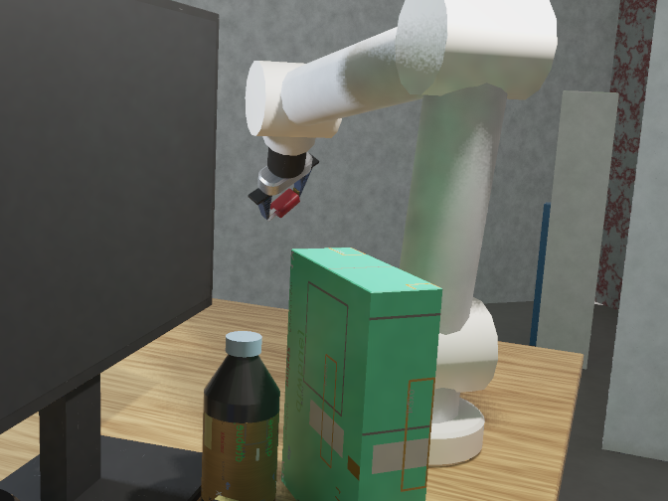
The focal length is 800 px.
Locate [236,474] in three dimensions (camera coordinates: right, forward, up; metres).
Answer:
(-0.080, 0.653, -0.183)

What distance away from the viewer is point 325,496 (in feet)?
2.14

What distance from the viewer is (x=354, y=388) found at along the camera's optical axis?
596mm

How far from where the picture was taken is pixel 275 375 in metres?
1.03

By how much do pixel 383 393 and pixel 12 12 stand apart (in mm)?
363

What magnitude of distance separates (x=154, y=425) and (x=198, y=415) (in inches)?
2.15

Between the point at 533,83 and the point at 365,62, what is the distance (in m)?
0.19

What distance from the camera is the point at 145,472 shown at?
2.385 ft

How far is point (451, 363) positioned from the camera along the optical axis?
2.606ft

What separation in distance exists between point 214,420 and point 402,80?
1.167ft

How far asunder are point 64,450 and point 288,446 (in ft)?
0.64

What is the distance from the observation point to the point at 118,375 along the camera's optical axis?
3.269 ft

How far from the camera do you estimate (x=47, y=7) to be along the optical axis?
551 millimetres

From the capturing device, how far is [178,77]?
2.516 feet

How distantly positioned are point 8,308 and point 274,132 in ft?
1.93

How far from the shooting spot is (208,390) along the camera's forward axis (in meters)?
0.66

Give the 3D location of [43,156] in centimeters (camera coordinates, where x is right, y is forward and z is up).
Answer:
(-20.6, 56.3, 6.7)

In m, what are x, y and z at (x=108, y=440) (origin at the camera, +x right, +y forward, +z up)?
(-0.223, 0.787, -0.189)
